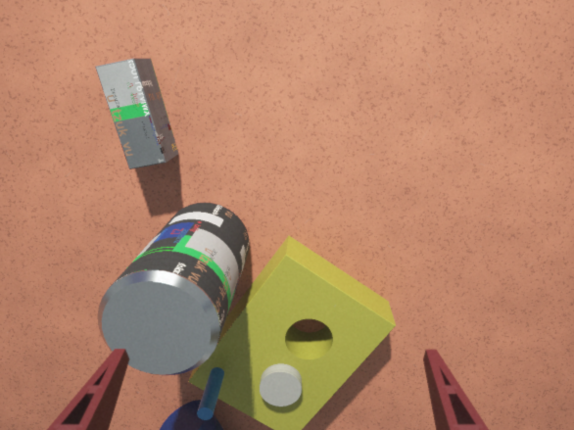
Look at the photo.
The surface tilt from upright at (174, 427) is 0 deg.
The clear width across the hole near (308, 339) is 1.5 inches.
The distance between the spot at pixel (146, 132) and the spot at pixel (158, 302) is 4.8 inches.
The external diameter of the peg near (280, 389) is 1.3 inches.
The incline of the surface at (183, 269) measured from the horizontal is 90 deg.
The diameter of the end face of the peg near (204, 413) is 0.4 inches.
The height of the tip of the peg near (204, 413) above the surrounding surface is 1.6 inches.
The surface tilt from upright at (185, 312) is 90 deg.
